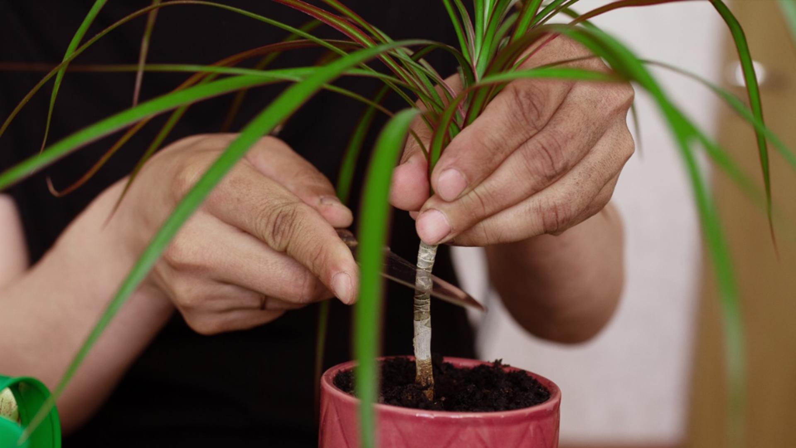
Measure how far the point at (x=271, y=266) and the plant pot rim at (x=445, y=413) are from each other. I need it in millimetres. 154
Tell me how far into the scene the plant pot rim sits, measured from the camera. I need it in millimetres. 467
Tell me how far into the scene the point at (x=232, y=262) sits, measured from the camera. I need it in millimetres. 586
